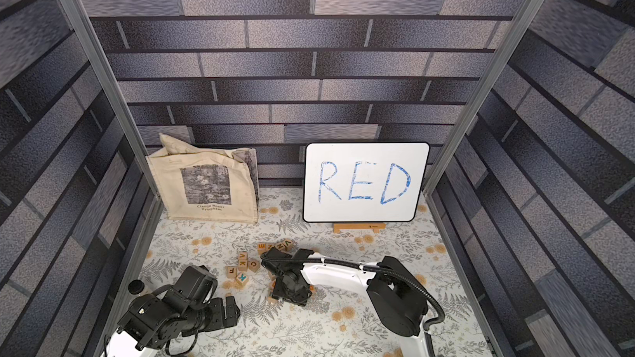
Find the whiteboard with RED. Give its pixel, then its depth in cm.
(344, 182), 98.3 cm
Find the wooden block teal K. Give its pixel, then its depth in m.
(241, 279), 0.932 m
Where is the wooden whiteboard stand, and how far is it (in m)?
(337, 227), 1.068 m
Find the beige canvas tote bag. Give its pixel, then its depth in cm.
(213, 185), 102.2 cm
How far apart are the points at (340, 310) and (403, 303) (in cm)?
40.8
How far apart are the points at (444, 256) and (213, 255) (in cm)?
83.9
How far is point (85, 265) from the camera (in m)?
0.809
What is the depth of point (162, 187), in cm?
101.2
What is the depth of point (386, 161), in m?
0.957
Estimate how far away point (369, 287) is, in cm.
51.5
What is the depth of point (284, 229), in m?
1.099
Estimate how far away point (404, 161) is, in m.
0.957
